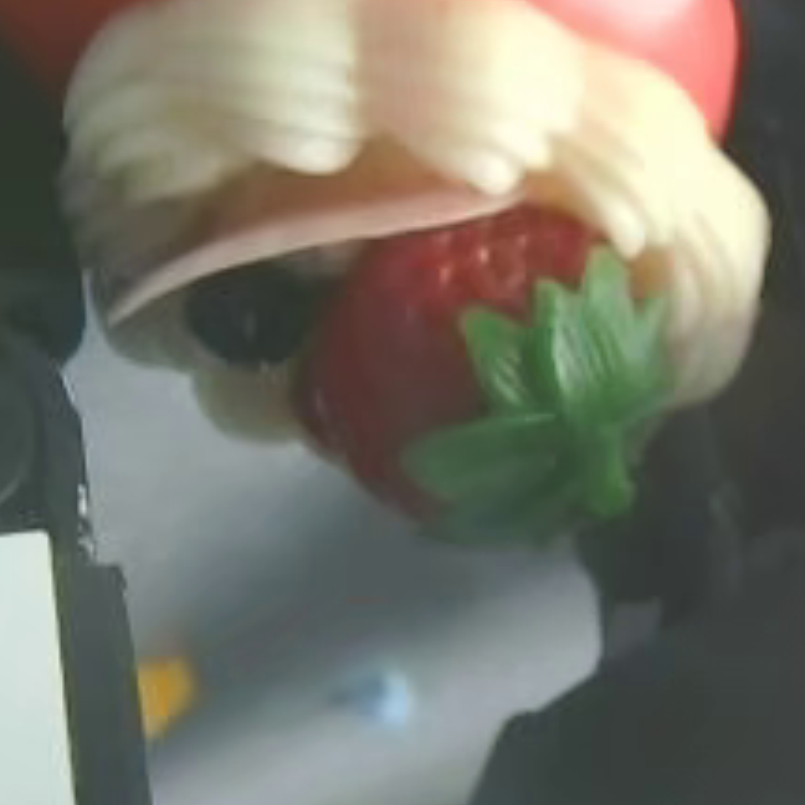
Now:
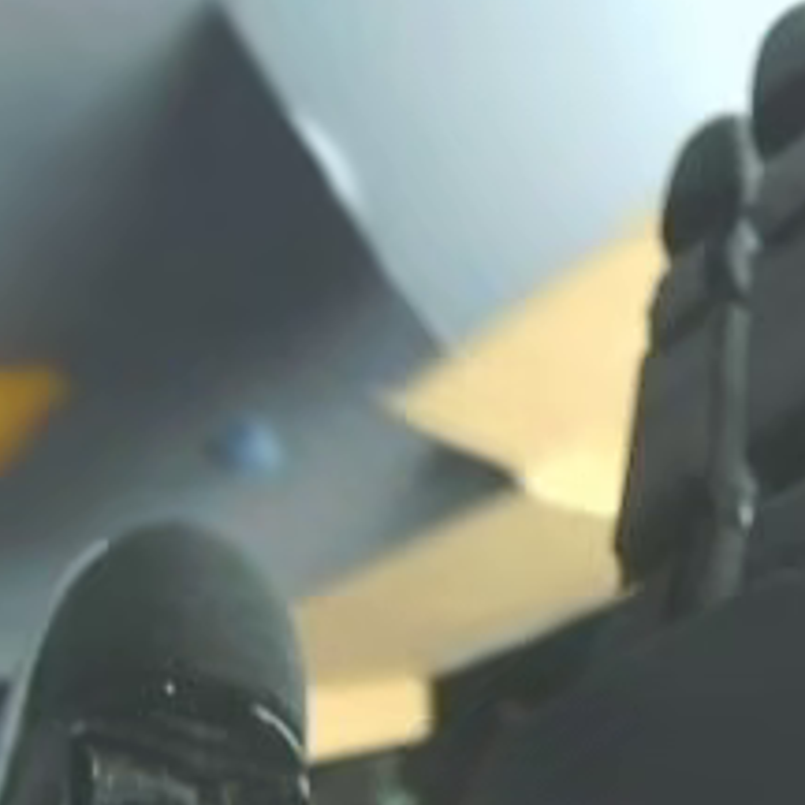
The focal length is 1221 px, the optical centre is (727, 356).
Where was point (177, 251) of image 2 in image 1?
[376, 548]
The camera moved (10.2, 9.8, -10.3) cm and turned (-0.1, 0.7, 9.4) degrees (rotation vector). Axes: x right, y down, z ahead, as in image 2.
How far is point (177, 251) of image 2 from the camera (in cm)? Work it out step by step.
Same point in image 1: (376, 548)
Lens distortion: small
Without the rotation = (376, 548) rotated by (0.1, -0.7, -9.4) degrees = (396, 603)
Shift in y = 603 - 251 = 352 px
Pixels from centre = 603 - 356 = 247 px
Depth = (focal length * move down - pixels from centre * move ahead) / shift = (1221 * 9.8 - 247 * (-10.3)) / 352 = (11965.8 - (-2544.1)) / 352 = 14509.9 / 352 = 41.2 cm
